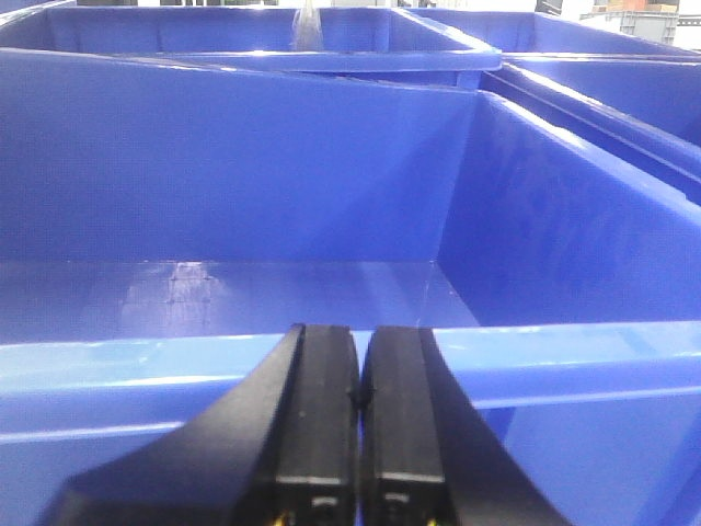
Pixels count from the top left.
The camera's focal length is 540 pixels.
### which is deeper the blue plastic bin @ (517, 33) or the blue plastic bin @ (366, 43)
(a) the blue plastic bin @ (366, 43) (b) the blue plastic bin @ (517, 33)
(b)

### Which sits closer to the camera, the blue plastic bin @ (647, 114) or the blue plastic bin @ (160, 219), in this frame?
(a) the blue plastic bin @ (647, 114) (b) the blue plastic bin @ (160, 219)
(b)

